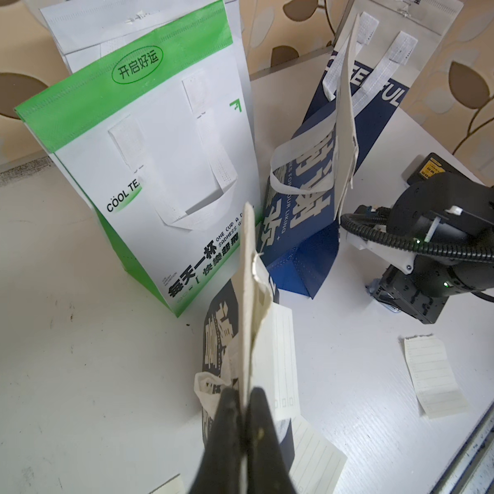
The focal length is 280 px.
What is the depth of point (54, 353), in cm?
35.1
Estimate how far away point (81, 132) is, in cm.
20.3
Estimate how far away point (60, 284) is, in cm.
38.7
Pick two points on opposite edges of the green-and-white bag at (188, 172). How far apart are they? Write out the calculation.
Physical size ≈ 25.3 cm
Edge pixels: (116, 50), (234, 250)
Size in pixels = sqrt((234 - 116)^2 + (250 - 50)^2) = 232 px
